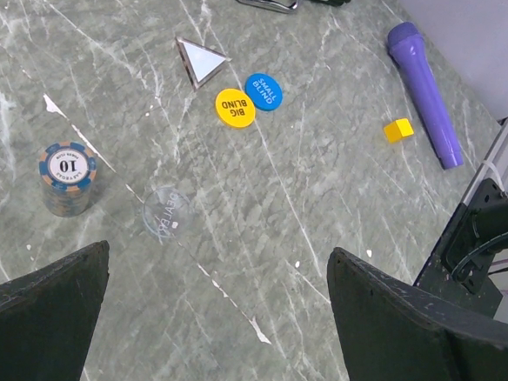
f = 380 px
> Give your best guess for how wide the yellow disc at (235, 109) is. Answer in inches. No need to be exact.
2 inches.
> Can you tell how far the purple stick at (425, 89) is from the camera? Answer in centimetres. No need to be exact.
56 centimetres.
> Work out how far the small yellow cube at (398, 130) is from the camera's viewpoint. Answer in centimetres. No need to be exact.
52 centimetres.
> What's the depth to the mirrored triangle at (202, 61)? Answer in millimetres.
435 millimetres.
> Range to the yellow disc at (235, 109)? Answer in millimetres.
436 millimetres.
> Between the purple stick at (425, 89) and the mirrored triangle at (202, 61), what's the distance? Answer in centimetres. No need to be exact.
35 centimetres.
